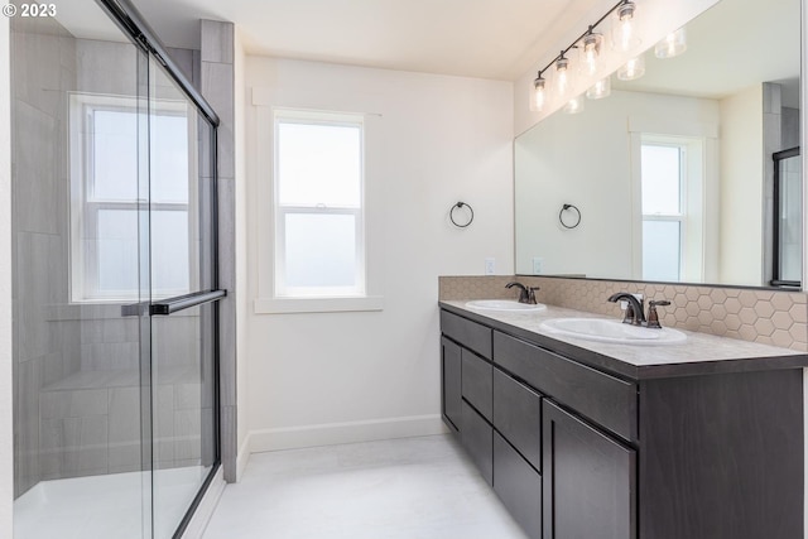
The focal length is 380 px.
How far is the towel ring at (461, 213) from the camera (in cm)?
262.7
